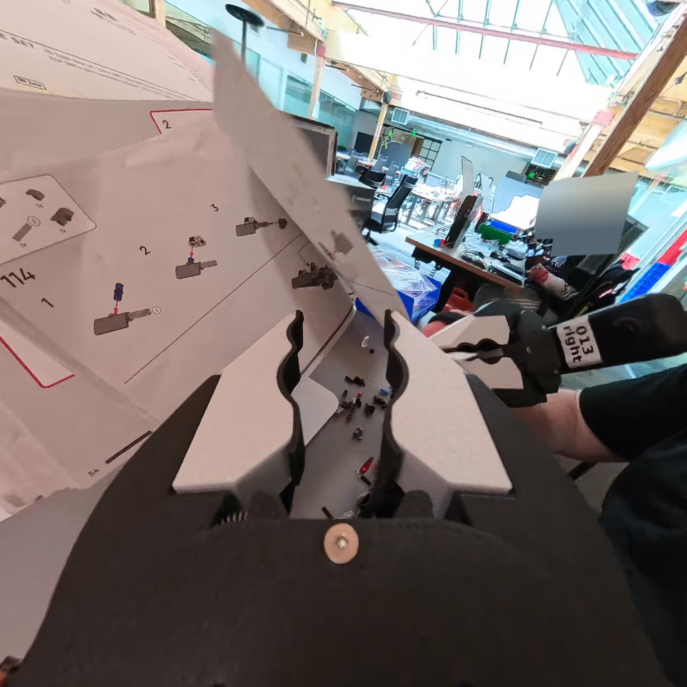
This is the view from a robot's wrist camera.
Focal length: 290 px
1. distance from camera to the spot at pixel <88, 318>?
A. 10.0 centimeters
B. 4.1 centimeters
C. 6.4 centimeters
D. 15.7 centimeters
D.
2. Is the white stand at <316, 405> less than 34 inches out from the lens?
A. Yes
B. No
A.
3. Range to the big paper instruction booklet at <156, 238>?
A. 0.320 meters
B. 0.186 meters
B.
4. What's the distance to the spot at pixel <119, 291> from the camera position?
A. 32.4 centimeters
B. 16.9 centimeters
B.
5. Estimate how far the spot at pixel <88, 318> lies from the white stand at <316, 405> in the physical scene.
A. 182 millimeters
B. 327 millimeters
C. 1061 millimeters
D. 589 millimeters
B.
